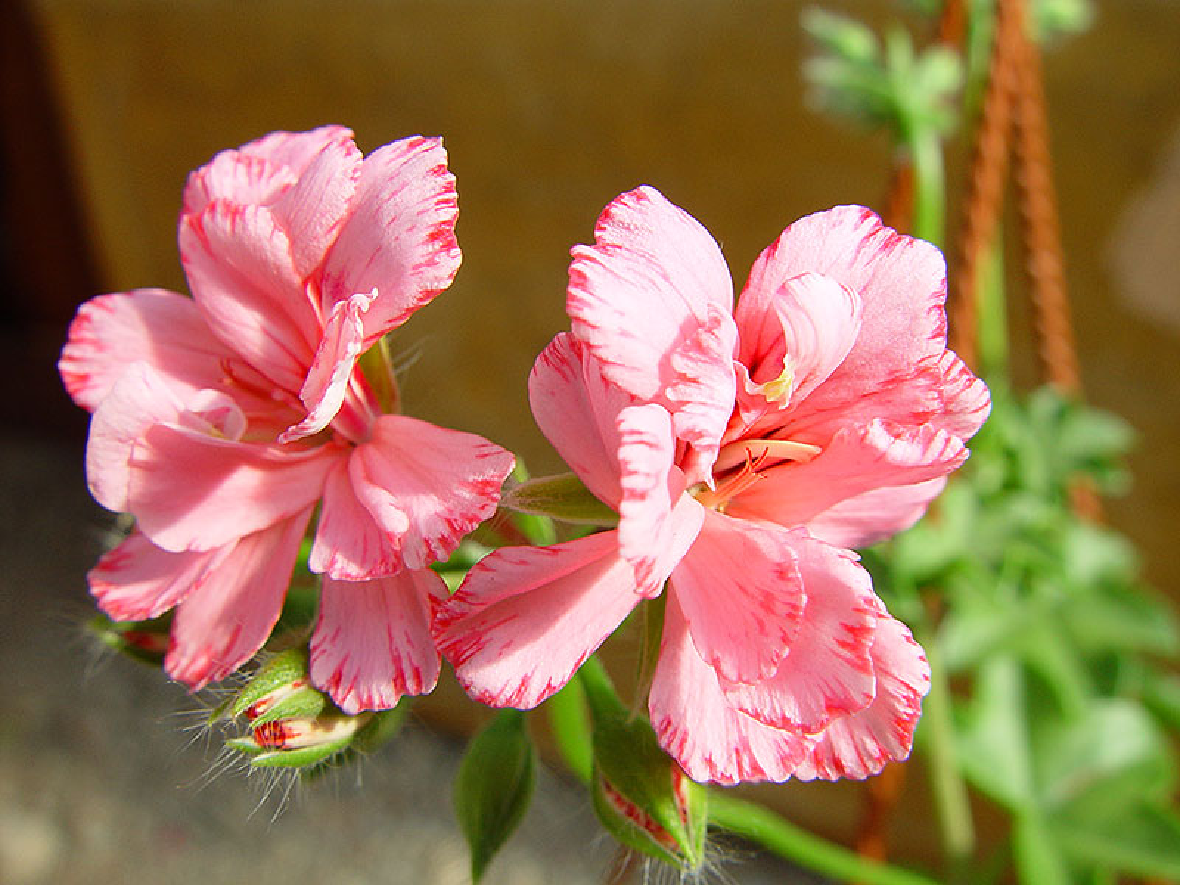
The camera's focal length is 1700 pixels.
[request] Judging by the image, how wide do you think the ruffled petal near 658,314 is, in cm? Number only.
[reply] 1.3
[request] Need the closer of the ruffled petal near 658,314 and the green sepal near 642,782 to the camera.
[reply] ruffled petal
[request] Going by actual dimensions, which is the bigger object here, the pink flower near 736,488 or the pair of pink blooms near 606,393?
[reply] pair of pink blooms
[request] From the image, estimate how long the ruffled petal near 658,314 really is. I need it in cm. Number only.
[reply] 2.4
[request] Would the green sepal near 642,782 go between two walls 2 cm apart?
[reply] Yes
[request] Check the length of the green sepal near 642,782. I need it in cm. Number only.
[reply] 2.1
